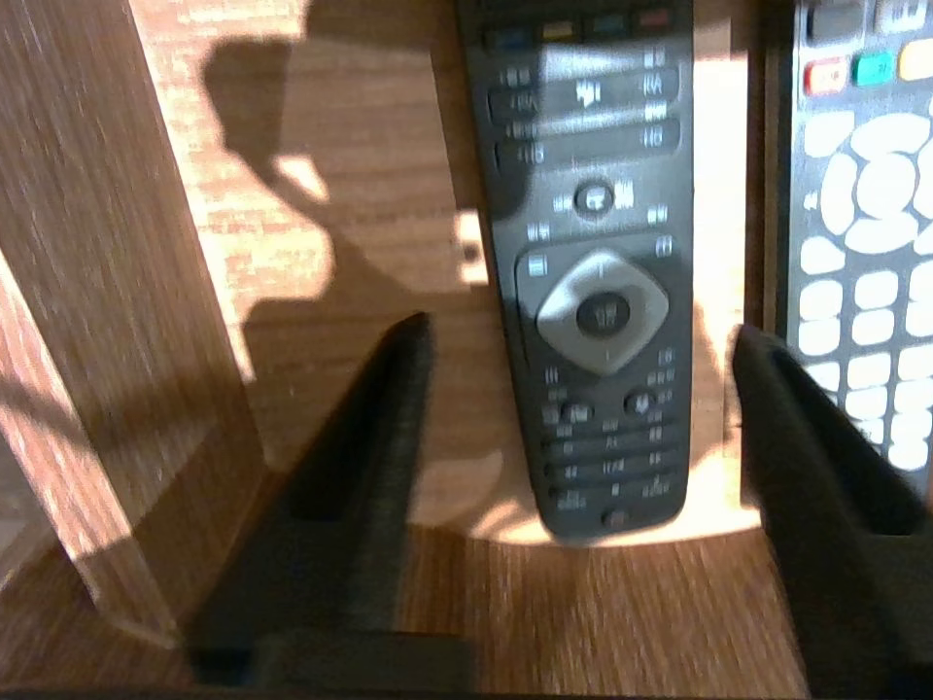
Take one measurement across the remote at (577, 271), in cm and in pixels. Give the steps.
Physical span ≈ 4.9 cm
Edges: (492, 272), (691, 271)
Span in the image = sqrt((691 - 492)^2 + (272 - 271)^2) = 199 px
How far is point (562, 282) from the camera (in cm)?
15.5
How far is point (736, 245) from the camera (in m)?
0.168
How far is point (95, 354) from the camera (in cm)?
11.3
